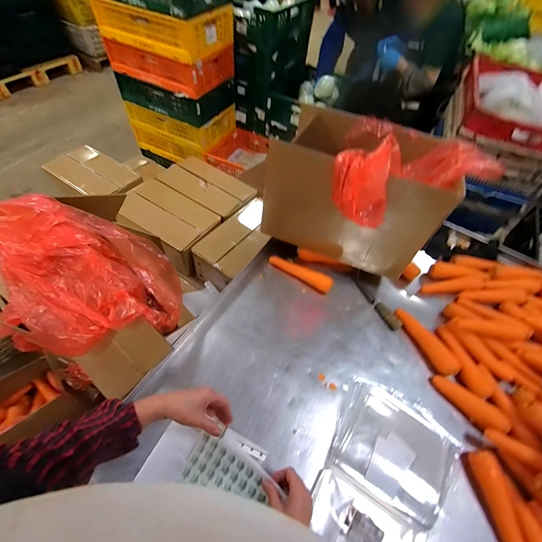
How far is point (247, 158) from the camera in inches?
78.72

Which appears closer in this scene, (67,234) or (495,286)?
(67,234)

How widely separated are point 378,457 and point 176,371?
472mm

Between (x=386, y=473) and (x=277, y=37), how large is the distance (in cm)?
195.2

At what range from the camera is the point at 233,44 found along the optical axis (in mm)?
1556

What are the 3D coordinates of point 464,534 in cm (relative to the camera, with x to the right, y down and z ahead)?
(37.5, 51.2, 52.6)

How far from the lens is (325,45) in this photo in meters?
1.868

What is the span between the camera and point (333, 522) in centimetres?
49.4

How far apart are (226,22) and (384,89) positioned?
0.926 meters

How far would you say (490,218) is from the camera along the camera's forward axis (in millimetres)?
1321

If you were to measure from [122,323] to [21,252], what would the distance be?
0.246m

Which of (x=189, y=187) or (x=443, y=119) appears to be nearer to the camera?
(x=189, y=187)

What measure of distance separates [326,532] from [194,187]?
1.237 m

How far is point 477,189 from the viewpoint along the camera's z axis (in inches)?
47.97

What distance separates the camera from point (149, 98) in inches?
62.72

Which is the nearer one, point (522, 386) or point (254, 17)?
point (522, 386)

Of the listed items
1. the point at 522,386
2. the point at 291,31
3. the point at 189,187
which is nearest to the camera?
the point at 522,386

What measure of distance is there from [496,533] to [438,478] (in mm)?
168

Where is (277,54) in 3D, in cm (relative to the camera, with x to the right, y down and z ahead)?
(3.7, -123.2, 163.7)

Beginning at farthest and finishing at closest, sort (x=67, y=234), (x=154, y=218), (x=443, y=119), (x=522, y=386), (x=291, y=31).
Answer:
(x=291, y=31) > (x=443, y=119) > (x=154, y=218) > (x=522, y=386) > (x=67, y=234)

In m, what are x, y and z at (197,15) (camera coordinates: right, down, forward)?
(-0.332, -1.147, 1.294)

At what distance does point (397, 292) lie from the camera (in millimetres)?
829

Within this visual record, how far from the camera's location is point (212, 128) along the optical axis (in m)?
1.691
